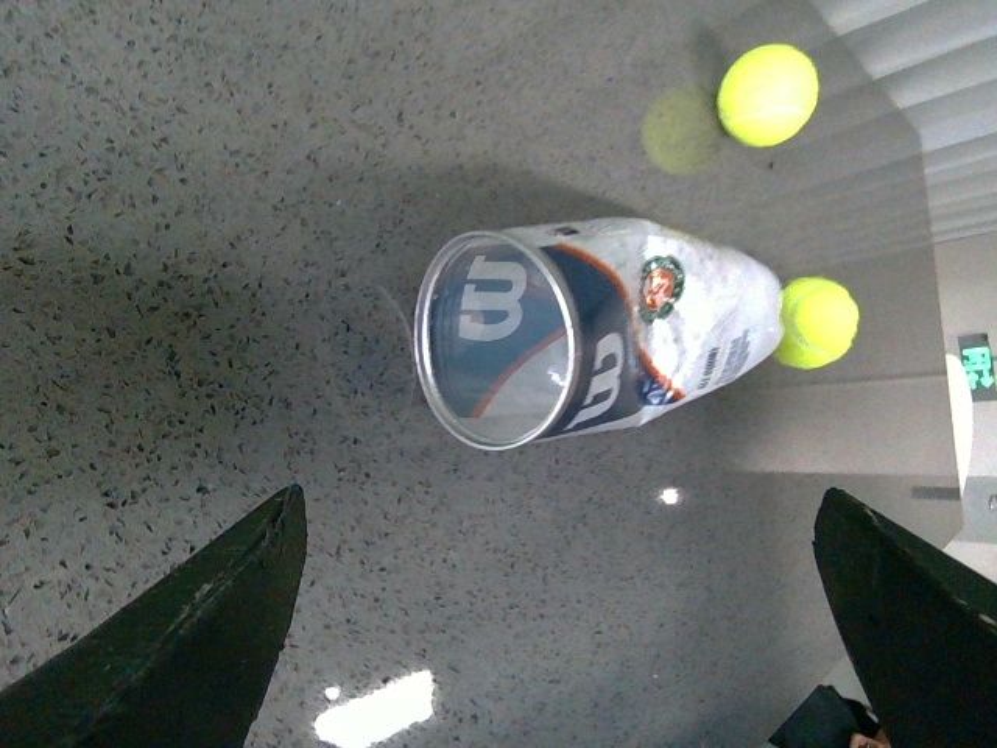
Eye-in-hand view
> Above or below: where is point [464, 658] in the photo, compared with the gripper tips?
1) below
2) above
1
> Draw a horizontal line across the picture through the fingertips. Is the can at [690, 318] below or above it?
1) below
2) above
2
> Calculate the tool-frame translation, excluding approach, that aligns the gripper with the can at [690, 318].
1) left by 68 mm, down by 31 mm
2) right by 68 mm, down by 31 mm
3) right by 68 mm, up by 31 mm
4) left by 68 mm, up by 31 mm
2
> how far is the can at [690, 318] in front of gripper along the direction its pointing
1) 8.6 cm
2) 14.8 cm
2
